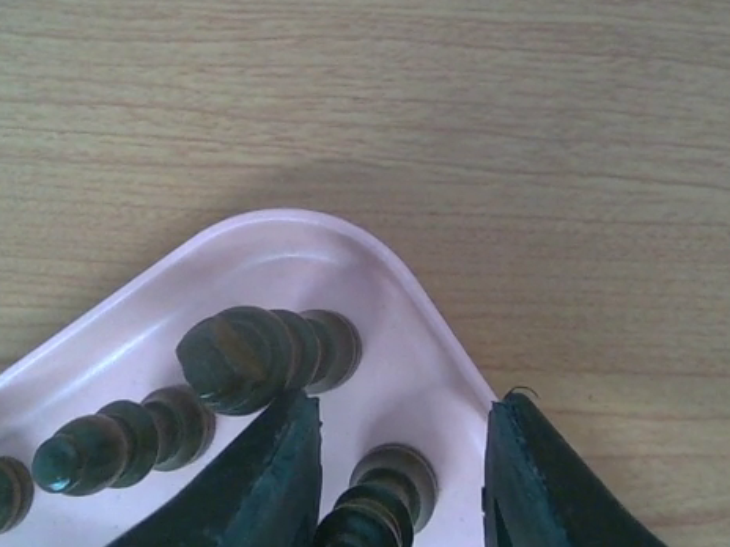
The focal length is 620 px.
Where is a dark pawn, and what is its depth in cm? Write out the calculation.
Location: (112, 447)
Edges: (108, 404), (137, 481)
Apparent span = sqrt((137 - 108)^2 + (481 - 404)^2) = 82 px
Real span ≈ 1.4 cm
Depth = focal length * real span / apparent span = 620 * 1.4 / 82 = 10.6 cm
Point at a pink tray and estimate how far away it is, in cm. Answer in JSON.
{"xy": [417, 392], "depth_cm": 12.9}
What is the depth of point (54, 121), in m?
0.158
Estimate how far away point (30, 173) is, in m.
0.156
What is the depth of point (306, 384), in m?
0.102
